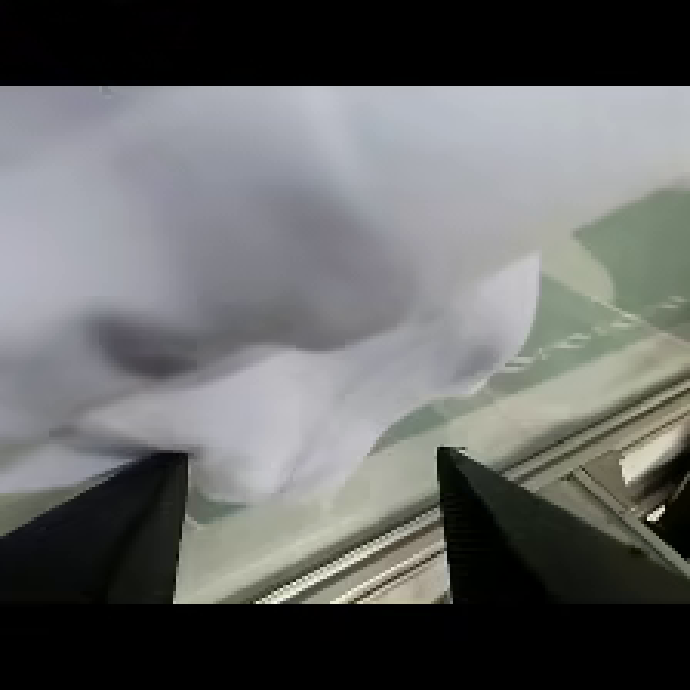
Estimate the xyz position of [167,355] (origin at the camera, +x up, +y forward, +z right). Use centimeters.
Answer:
(0.0, 15.5, -3.2)

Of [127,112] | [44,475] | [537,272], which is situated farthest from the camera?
[537,272]

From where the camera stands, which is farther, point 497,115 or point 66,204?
point 497,115

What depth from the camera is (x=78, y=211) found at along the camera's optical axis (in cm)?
12.0

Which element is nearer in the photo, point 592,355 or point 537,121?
point 537,121

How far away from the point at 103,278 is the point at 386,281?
2.91 inches

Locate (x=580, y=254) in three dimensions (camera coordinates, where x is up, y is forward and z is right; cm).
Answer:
(3.2, 22.9, 8.0)

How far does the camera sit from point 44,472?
156 millimetres

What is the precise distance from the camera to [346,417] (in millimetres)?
213

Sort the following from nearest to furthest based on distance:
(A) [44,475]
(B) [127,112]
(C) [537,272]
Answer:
(B) [127,112]
(A) [44,475]
(C) [537,272]

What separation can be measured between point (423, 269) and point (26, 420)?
0.327 feet

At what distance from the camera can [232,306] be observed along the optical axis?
0.156 metres

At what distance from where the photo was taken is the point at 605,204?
218 mm

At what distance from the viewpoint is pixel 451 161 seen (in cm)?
16.6

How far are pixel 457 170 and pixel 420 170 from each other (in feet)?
0.039

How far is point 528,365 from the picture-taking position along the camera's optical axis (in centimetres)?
26.0

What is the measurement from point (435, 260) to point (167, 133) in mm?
87

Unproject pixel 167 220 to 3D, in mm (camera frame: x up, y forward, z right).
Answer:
(24, 132, -27)

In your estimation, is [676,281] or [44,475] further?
[676,281]

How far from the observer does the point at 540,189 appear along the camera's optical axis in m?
0.194

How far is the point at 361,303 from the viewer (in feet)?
0.596
